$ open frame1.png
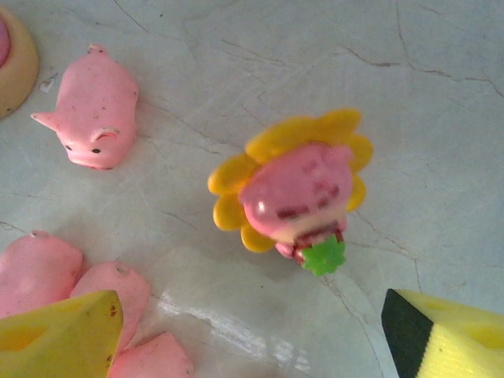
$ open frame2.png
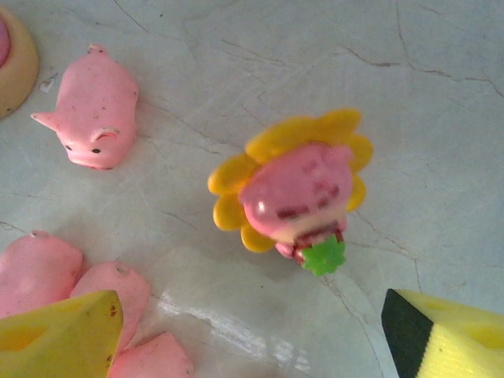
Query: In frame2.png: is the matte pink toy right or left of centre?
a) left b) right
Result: a) left
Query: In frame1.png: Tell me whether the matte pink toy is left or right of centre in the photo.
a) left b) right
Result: a) left
